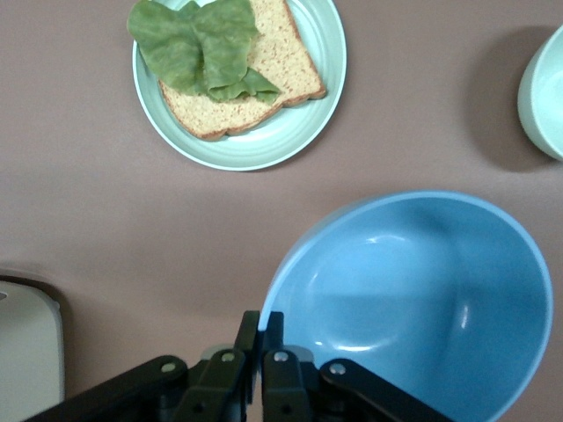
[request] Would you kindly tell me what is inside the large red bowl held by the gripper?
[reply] The large bowl at the gripper is blue rather than red, and it looks empty.
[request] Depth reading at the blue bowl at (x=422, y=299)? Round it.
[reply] 0.19m
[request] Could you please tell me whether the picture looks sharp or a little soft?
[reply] A little soft.
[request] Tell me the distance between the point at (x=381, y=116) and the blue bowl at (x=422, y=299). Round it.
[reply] 0.21m
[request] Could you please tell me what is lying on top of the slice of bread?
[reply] Green leaves, like lettuce.
